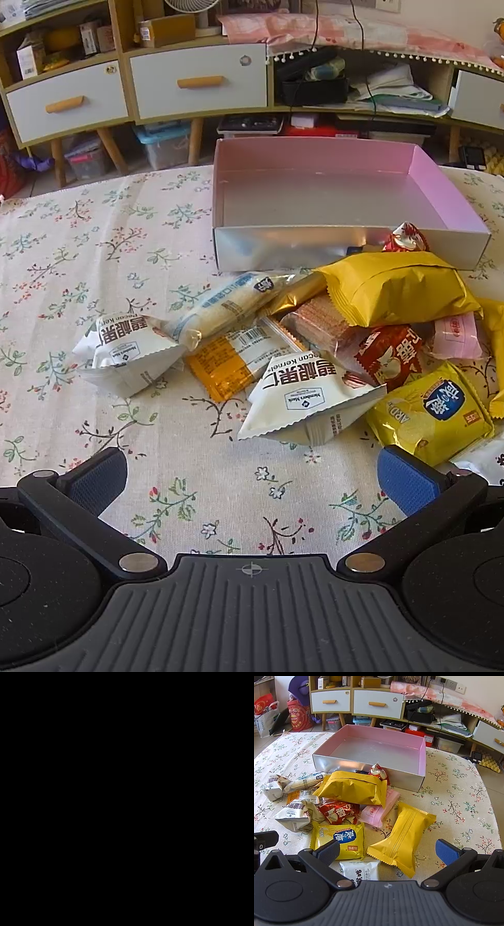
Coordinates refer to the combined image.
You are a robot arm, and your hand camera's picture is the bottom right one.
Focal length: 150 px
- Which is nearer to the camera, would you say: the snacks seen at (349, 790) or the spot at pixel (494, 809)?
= snacks seen at (349, 790)
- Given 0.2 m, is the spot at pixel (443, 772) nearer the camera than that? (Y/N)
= N
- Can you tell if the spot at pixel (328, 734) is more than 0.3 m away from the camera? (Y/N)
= Y
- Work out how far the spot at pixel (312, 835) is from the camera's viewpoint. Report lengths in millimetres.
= 204
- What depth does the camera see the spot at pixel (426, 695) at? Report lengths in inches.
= 30.3
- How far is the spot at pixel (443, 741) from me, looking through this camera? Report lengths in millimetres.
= 999
